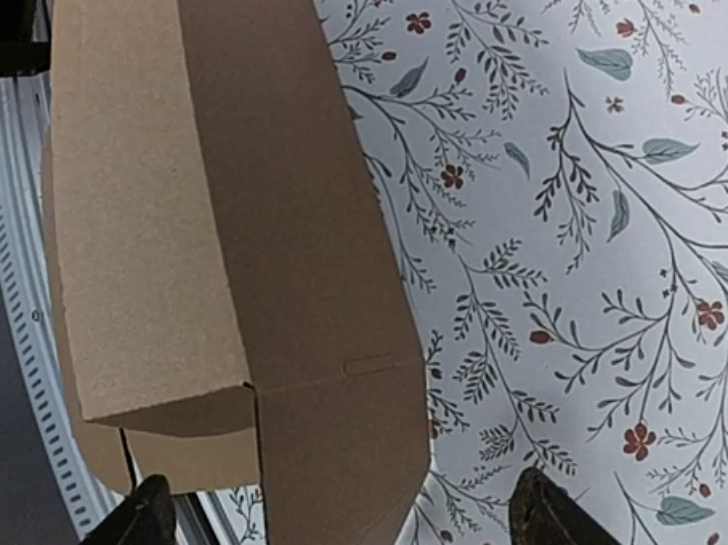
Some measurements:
Looking down the gripper's axis, how far ahead of the tips is the cardboard at [231, 316]?
A: 0.029 meters
B: 0.009 meters
C: 0.016 meters
D: 0.053 meters
D
Measure the sideways offset of the cardboard at [231, 316] from the jaws.
A: left 0.028 meters
B: right 0.028 meters
A
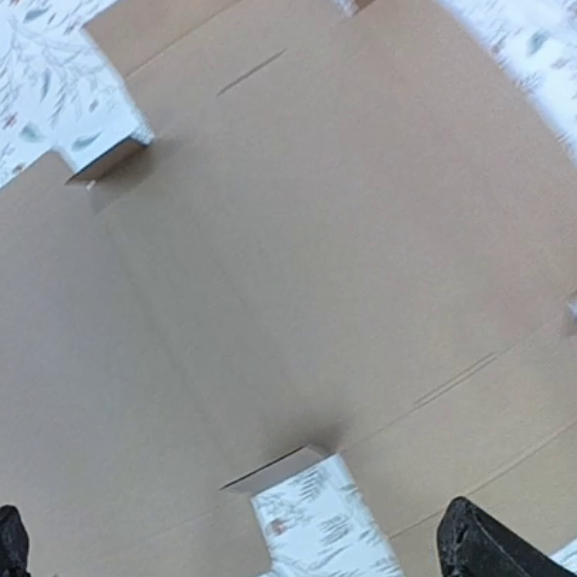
Looking down the gripper's axis, how far ahead of the tips is the cardboard at [340, 258]?
A: 0.136 meters
B: 0.222 meters
B
Measure the sideways offset of the cardboard at [340, 258] from the jaws.
A: right 0.073 meters
B: left 0.073 meters
A
